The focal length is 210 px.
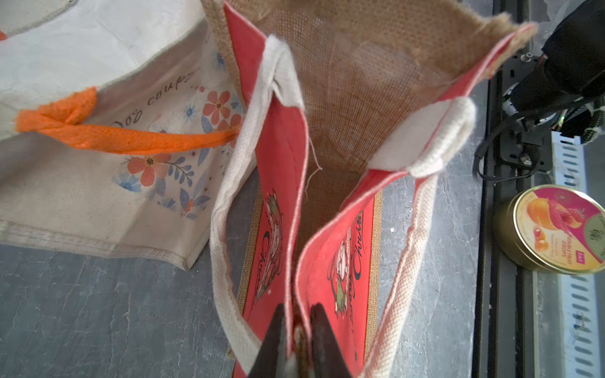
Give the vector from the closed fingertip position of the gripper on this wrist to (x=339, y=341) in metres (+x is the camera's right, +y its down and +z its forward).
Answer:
(0.030, 0.059, 0.069)

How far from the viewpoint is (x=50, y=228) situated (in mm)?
148

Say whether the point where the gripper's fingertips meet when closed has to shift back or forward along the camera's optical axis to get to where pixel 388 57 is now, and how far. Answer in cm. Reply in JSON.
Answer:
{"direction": "forward", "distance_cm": 3.1}

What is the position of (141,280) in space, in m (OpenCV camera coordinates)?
(-0.226, 0.119, 0.299)

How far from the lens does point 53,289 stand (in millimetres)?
303

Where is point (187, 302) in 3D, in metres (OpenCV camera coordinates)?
(-0.154, 0.142, 0.288)

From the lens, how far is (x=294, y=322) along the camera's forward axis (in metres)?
0.077

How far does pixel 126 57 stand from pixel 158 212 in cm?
15.9

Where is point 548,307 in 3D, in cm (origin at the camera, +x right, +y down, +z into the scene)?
(30.7, 13.4, 26.0)

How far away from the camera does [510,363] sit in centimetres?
24.9

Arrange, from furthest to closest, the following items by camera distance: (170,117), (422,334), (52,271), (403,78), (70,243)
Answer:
(52,271)
(422,334)
(170,117)
(70,243)
(403,78)

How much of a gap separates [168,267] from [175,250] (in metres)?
0.035

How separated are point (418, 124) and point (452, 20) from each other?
0.048 meters

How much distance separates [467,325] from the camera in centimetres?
26.3

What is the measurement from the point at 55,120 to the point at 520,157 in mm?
485

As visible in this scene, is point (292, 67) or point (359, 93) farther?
point (359, 93)

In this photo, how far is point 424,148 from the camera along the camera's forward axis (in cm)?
8.9

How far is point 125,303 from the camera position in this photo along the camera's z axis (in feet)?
0.956

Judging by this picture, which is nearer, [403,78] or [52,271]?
[403,78]

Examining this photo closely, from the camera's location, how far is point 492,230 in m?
0.292

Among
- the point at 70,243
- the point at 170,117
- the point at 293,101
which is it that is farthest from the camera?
the point at 170,117

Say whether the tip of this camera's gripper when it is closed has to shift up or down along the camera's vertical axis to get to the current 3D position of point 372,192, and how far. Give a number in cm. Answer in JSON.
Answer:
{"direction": "up", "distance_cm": 5.0}

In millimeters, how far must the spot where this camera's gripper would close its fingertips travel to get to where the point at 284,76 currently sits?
102

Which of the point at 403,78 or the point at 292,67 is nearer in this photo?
the point at 292,67

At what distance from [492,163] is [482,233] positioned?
10.5 cm

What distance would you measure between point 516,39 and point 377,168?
0.254 feet

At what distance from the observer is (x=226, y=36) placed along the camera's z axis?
119mm
